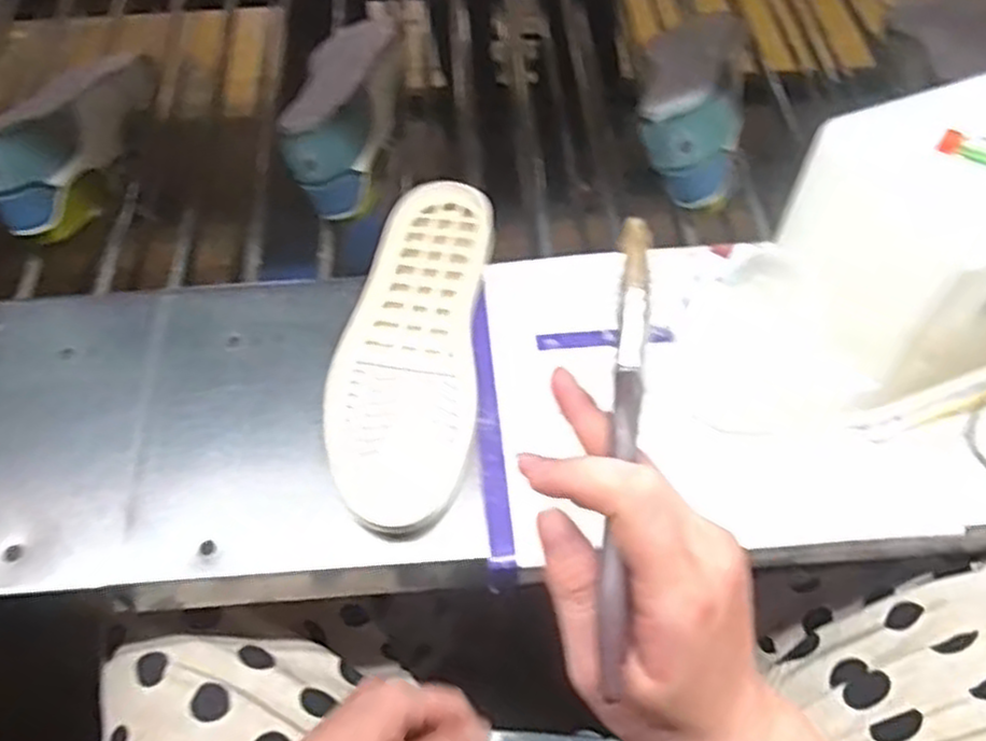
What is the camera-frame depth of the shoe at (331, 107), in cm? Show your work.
Edge pixels: (387, 17), (321, 219)
Real span across the line of sight: about 19.3 cm
Apparent span = sqrt((387 - 321)^2 + (219 - 17)^2) = 213 px
Focal length: about 800 px
Depth = focal length * real span / apparent span = 800 * 19.3 / 213 = 72.5 cm
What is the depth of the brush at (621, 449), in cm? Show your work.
Edge pixels: (639, 218), (606, 699)
Real span across the line of sight: about 17.8 cm
Apparent span = sqrt((639 - 606)^2 + (699 - 218)^2) = 482 px
Depth = focal length * real span / apparent span = 800 * 17.8 / 482 = 29.5 cm
